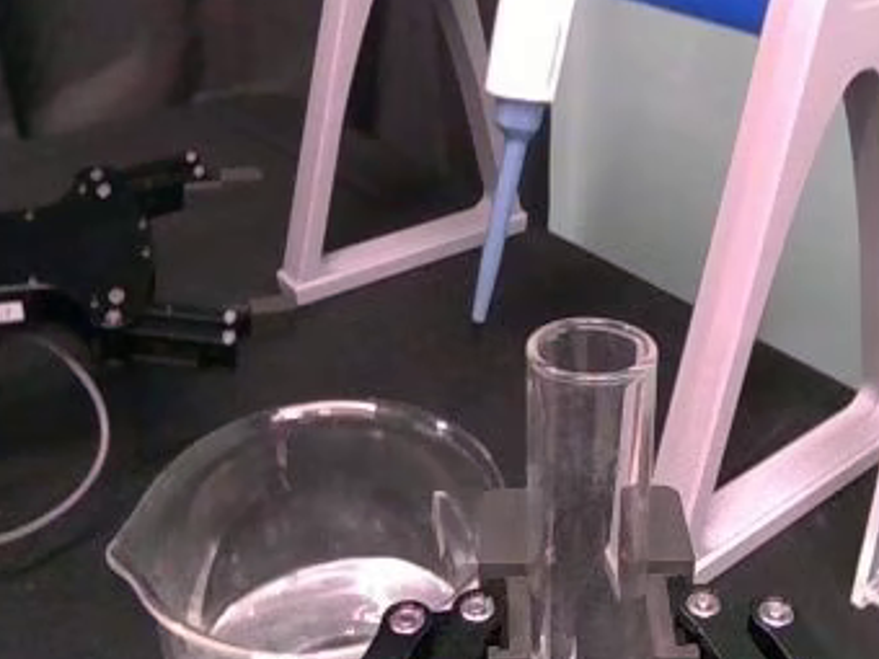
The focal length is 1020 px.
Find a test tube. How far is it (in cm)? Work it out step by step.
Location: (593, 564)
Opposite edges: (533, 522), (645, 522)
Apparent size = 645 - 533 = 112 px
Real size ≈ 1.6 cm
Depth = focal length * real size / apparent size = 1020 * 1.6 / 112 = 14.6 cm
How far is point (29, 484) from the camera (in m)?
0.441
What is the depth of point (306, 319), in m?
0.572
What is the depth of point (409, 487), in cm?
30.5
